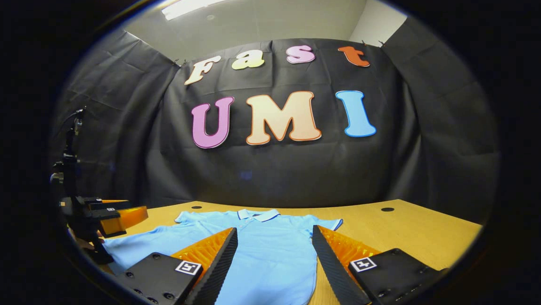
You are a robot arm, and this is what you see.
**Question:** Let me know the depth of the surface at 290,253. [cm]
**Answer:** The depth is 24.2cm.

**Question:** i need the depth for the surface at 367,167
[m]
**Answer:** Around 0.606m.

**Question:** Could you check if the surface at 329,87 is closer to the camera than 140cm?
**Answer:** Yes

